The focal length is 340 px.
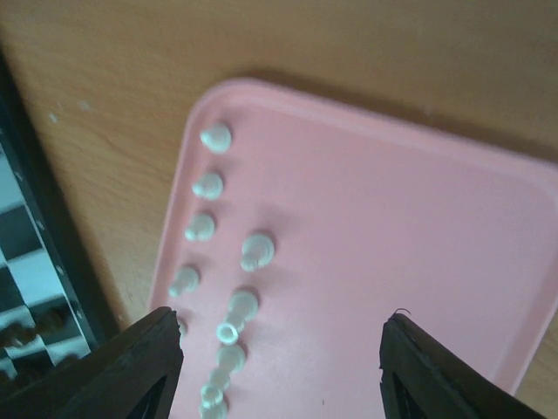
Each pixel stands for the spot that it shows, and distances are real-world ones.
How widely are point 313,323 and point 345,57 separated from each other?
15.8 centimetres

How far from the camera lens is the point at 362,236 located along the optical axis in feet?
0.656

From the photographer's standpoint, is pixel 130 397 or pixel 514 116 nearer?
pixel 130 397

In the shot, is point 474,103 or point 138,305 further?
point 138,305

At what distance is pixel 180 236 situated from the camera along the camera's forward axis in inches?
8.47

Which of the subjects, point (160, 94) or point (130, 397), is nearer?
point (130, 397)

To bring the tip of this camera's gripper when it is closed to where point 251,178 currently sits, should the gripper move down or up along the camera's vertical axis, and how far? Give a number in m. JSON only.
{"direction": "up", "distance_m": 0.052}

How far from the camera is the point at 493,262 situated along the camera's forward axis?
7.50 inches

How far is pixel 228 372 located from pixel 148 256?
0.091 metres

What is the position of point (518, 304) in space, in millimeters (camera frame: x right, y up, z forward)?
(136, -54, 192)

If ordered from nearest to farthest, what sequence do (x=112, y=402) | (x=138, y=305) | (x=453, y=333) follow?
1. (x=112, y=402)
2. (x=453, y=333)
3. (x=138, y=305)

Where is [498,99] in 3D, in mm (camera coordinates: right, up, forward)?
(116, 58, 179)

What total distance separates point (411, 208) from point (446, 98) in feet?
0.204

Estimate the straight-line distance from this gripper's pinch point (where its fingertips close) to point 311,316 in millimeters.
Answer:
124

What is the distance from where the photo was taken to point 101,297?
0.235 metres

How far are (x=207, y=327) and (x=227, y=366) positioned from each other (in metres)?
0.028

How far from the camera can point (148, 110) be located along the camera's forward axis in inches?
8.30

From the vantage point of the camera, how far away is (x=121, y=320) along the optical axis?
0.782 ft

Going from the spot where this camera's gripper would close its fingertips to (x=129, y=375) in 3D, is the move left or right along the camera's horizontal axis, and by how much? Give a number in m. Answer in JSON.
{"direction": "left", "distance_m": 0.030}

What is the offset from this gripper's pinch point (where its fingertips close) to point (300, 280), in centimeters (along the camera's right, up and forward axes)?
(1.2, -1.0, 11.5)

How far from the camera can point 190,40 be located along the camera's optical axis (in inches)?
7.87

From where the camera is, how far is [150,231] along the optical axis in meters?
0.224

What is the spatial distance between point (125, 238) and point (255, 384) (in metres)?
0.131

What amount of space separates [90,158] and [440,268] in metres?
0.229

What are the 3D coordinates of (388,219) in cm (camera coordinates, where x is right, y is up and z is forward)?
(6.3, -0.6, 19.6)

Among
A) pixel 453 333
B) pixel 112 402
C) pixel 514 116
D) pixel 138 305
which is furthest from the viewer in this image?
pixel 138 305

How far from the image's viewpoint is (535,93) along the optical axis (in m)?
0.176
